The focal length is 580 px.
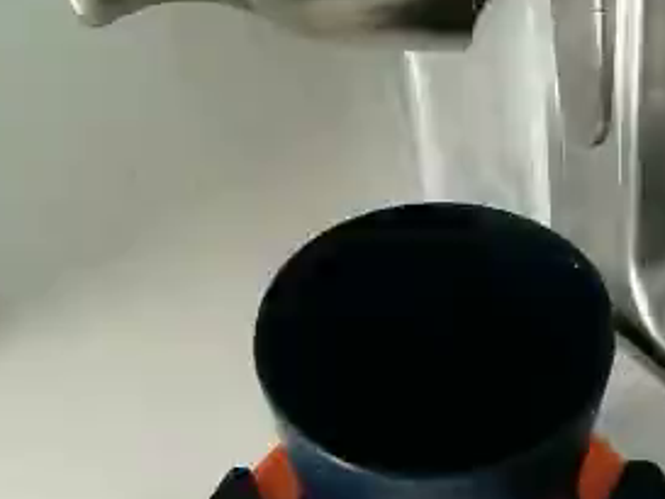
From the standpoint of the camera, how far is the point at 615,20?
0.335m

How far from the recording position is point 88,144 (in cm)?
44.4

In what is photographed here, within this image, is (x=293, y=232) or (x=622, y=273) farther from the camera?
(x=293, y=232)

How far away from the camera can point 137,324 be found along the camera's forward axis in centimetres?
49.5

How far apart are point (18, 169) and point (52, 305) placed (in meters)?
0.101

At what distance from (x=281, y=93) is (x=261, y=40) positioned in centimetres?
3.6

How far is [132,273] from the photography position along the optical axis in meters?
0.479

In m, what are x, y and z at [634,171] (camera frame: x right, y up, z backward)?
(0.193, 0.051, -0.358)

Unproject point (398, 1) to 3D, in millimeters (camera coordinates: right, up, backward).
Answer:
(16, 56, -142)

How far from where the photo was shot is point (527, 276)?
0.126 meters

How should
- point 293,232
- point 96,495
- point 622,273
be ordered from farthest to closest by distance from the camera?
point 96,495 → point 293,232 → point 622,273

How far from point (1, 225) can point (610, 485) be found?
44.0 centimetres

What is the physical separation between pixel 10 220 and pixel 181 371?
165mm

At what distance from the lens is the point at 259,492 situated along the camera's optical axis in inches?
5.50

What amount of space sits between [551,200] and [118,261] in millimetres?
342

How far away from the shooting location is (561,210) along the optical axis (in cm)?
45.7

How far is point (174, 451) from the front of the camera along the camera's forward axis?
21.39 inches

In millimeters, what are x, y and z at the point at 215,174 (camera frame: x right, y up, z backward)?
(-83, 53, -466)

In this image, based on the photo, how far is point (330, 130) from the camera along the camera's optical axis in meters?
0.470

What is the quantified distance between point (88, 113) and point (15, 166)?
0.060m

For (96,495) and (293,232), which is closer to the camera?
(293,232)

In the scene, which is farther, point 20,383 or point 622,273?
point 20,383

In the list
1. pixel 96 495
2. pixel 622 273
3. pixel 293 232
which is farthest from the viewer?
pixel 96 495
